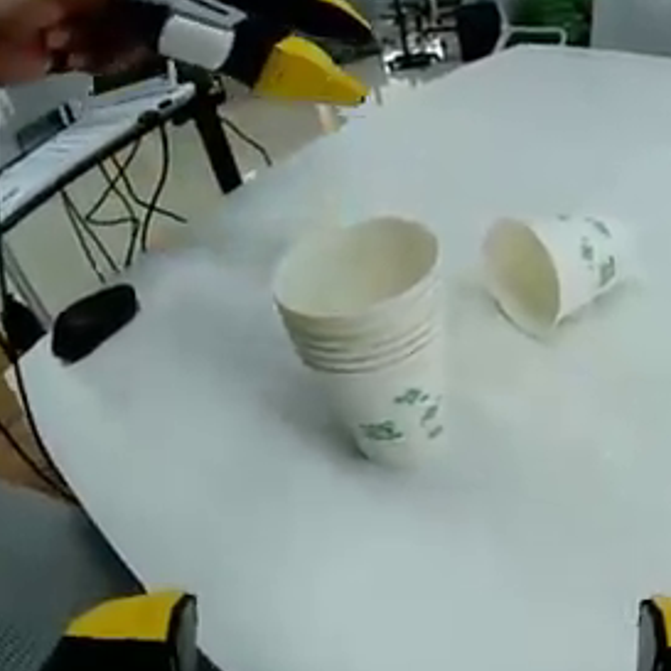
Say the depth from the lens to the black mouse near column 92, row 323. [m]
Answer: Around 0.407 m.
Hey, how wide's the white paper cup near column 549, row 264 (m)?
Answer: It's about 0.066 m across.
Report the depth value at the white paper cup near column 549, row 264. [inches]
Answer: I'd say 11.6 in.
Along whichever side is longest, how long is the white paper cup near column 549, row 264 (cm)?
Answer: I make the white paper cup near column 549, row 264 about 9.4 cm.
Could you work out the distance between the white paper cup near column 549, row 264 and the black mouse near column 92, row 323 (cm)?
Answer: 39.0 cm
